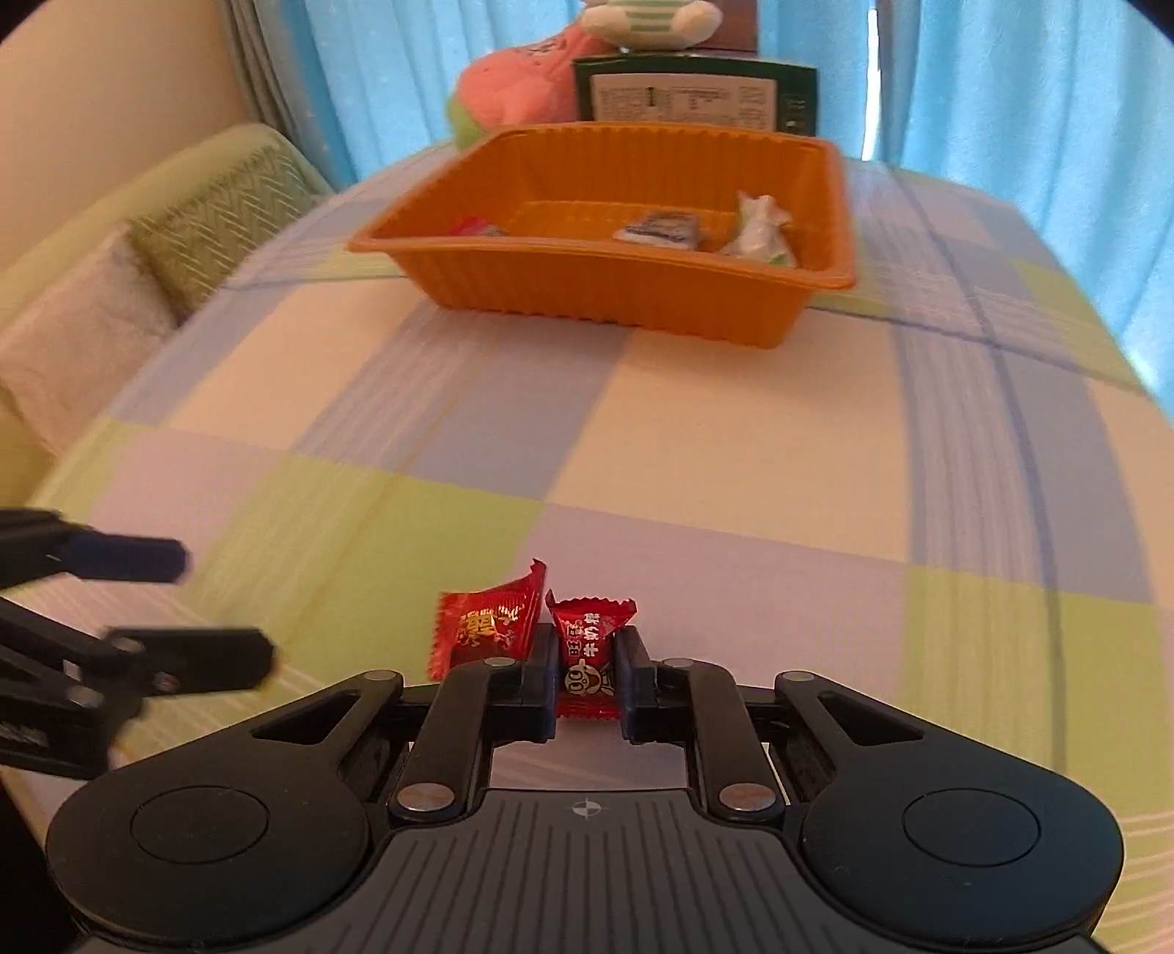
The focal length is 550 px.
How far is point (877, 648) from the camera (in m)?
0.166
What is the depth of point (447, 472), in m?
0.237
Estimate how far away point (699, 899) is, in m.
0.041
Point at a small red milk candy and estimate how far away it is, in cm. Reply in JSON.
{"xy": [591, 646], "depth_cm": 13.5}
